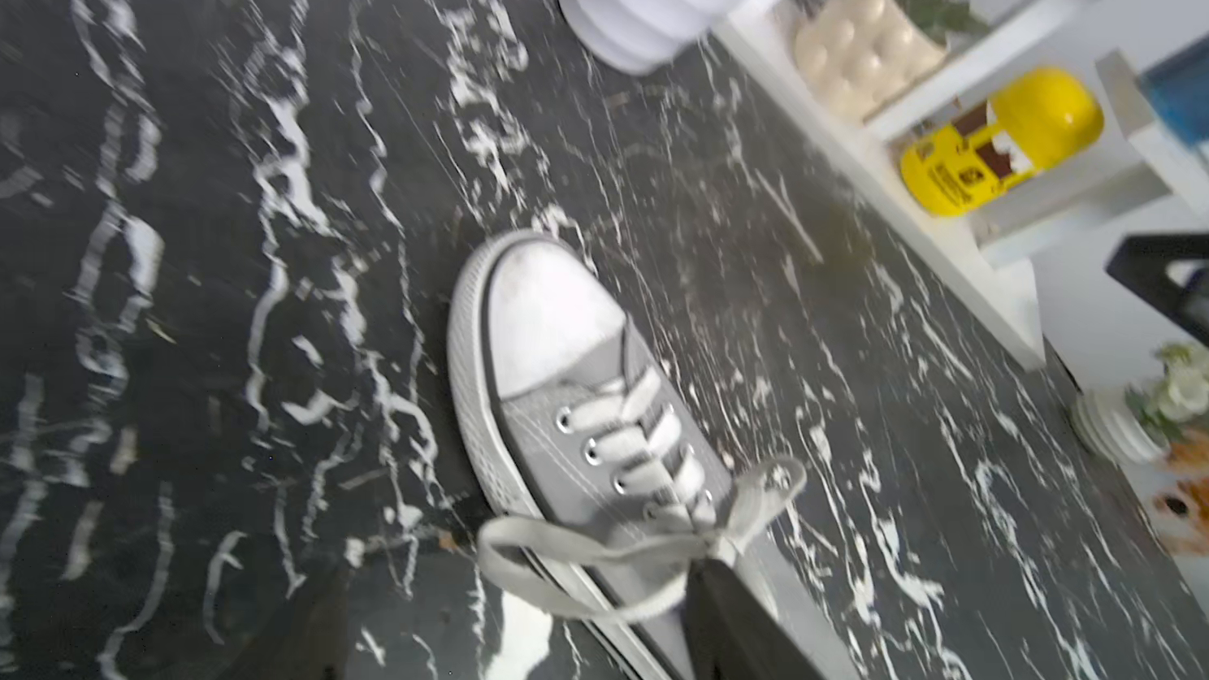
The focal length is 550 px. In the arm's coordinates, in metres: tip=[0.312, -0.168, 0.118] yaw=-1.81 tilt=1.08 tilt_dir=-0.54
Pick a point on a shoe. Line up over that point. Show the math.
Shoe: pixel (616, 496)
Where the gripper would land: (368, 604)
Gap right in the image ≈ 0.075 m
Gap up in the image ≈ 0.032 m
Image right, in the arm's axes = (cos(yaw), sin(yaw)) = (cos(-1.81), sin(-1.81)) = (-0.237, -0.972)
Image up, in the arm's axes = (-sin(yaw), cos(yaw)) = (0.972, -0.237)
Move = gap right × image right + gap up × image up = 0.075 × (-0.237, -0.972) + 0.032 × (0.972, -0.237) = (0.013, -0.080) m
New position = tip + move = (0.312, -0.168) + (0.013, -0.080) = (0.325, -0.248) m
Distance to move = √(0.013² + (-0.080)²) = 0.081 m
Lined up to begin with (within 0.02 m)? 0.081 ≥ 0.02, so no
